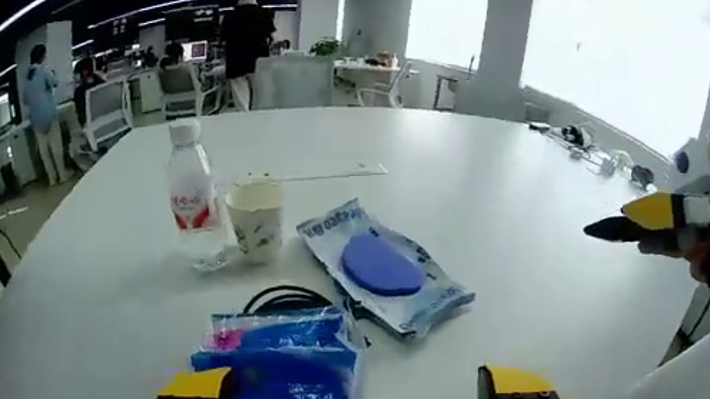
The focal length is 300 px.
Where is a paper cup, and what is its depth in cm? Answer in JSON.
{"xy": [256, 238], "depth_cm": 32.6}
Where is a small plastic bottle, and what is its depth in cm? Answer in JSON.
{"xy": [193, 198], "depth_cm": 27.5}
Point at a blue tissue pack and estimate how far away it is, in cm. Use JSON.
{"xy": [410, 313], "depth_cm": 30.2}
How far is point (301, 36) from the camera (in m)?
4.817
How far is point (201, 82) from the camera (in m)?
2.423
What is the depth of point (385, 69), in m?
3.188
